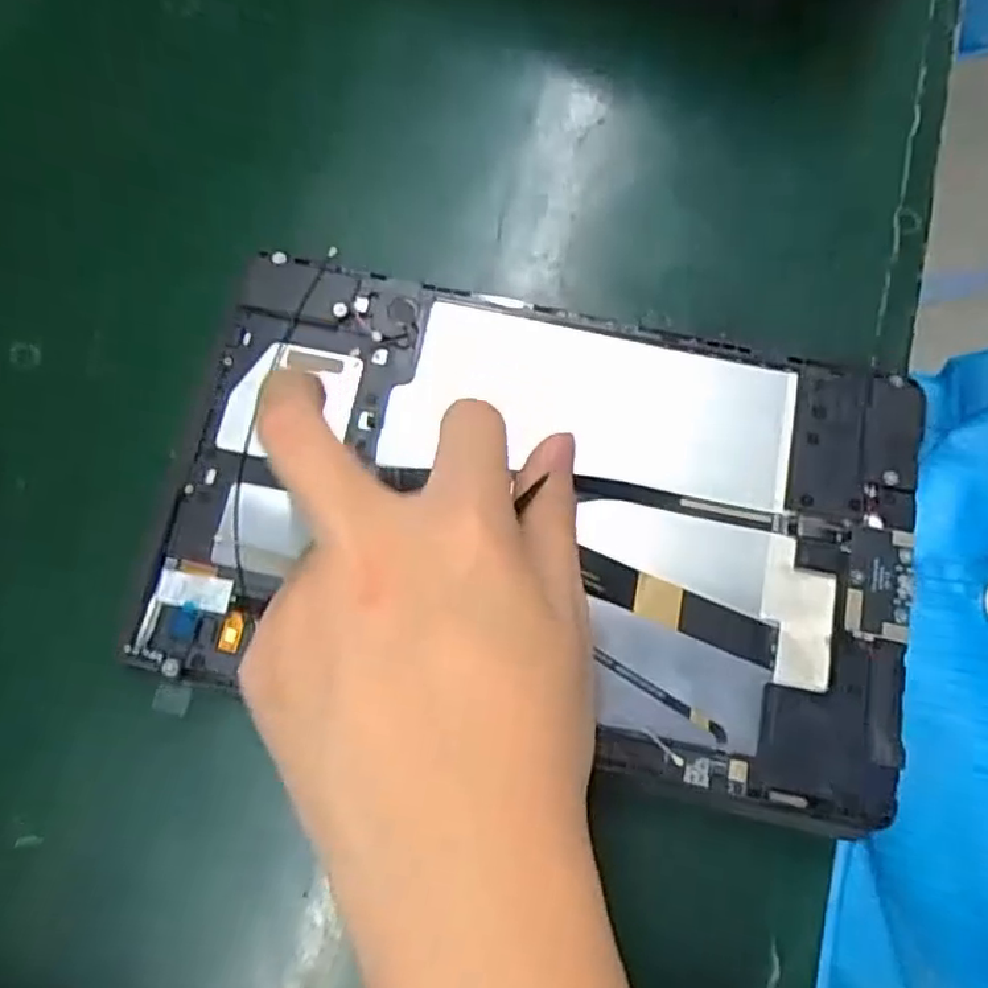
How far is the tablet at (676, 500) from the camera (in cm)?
27.1
